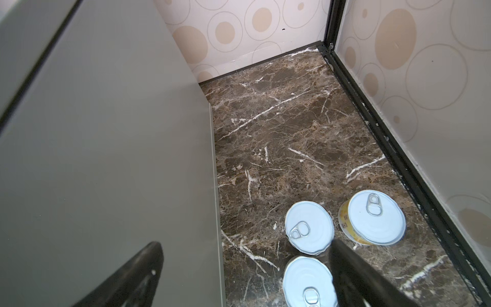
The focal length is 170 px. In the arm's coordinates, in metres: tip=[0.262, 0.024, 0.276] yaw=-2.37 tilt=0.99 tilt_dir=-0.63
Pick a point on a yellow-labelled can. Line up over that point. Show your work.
Yellow-labelled can: at (376, 216)
Where the gripper would land: (277, 252)
Error right in the picture: about 0.159 m
Error up in the picture: about 0.044 m
Picture right, in the arm's axes = (cos(yaw), sin(yaw)) = (cos(-2.37), sin(-2.37)) = (-0.717, -0.697)
Picture up, in the arm's axes = (-sin(yaw), cos(yaw)) = (0.697, -0.717)
Move = error right * picture right + error up * picture up = 0.159 * (-0.717, -0.697) + 0.044 * (0.697, -0.717) = (-0.083, -0.142) m
New position = tip + move = (0.262, 0.024) + (-0.083, -0.142) = (0.179, -0.118) m
Length of the move = sqrt((-0.083)^2 + (-0.142)^2) = 0.164 m
Lined up to begin with (within 0.02 m)? 0.164 >= 0.02, so no
